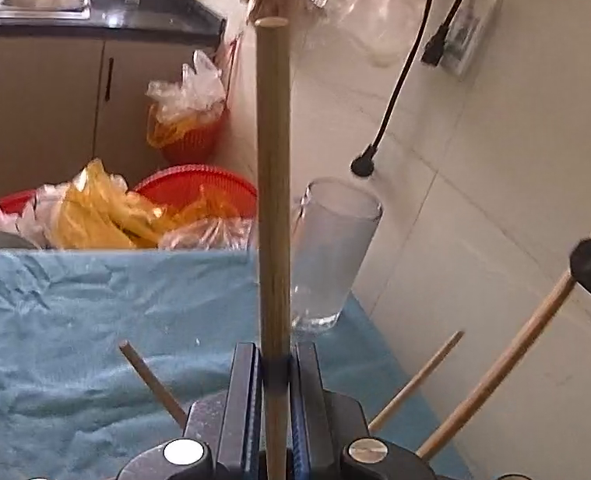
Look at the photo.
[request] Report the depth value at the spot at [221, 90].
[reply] Close to 1140 mm.
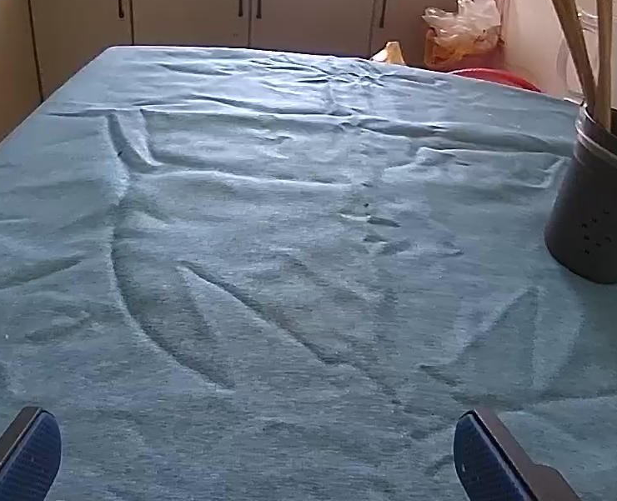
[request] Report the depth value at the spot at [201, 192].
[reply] Close to 337 mm.
